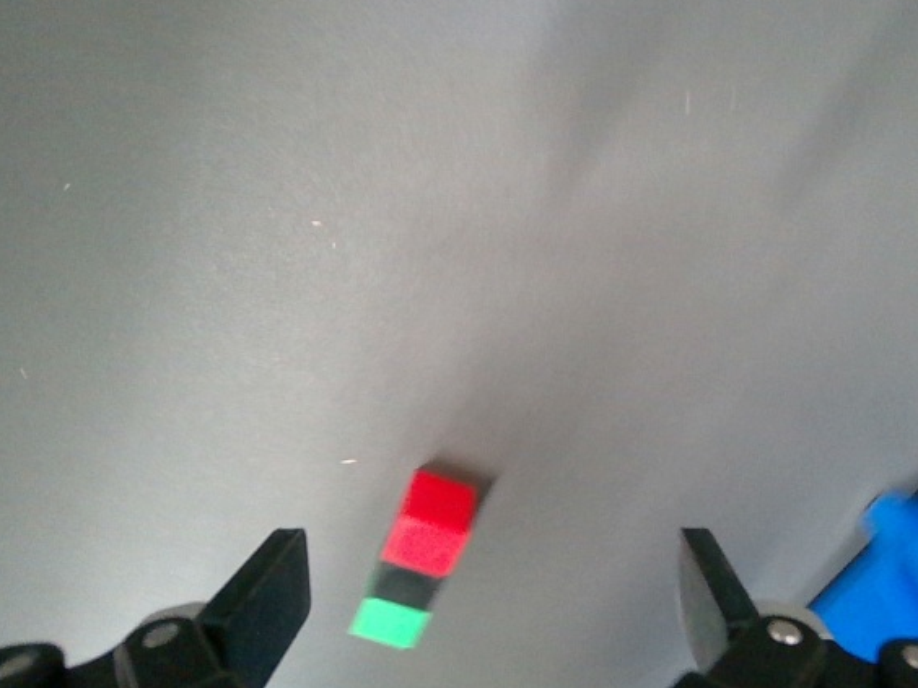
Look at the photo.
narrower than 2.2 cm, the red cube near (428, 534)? no
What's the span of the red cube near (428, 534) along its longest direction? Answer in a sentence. At its longest, the red cube near (428, 534) measures roughly 48 mm.
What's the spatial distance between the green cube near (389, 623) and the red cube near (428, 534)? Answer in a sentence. The direct distance between the green cube near (389, 623) and the red cube near (428, 534) works out to 69 mm.
